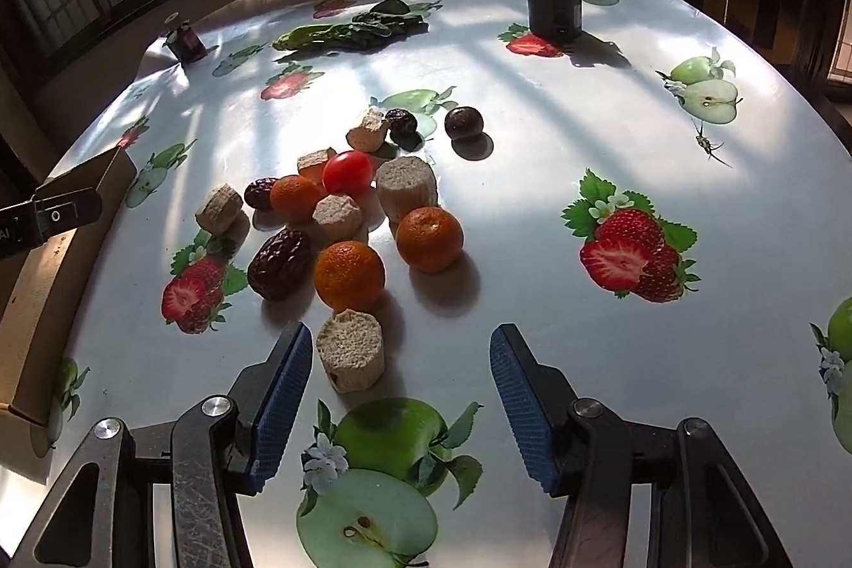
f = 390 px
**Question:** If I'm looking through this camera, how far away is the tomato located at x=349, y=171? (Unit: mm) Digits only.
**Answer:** 234

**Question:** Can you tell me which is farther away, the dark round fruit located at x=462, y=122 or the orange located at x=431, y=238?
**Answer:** dark round fruit

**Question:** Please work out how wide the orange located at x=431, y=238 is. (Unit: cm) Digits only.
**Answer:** 3.2

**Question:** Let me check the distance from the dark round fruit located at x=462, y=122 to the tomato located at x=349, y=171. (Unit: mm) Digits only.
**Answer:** 83

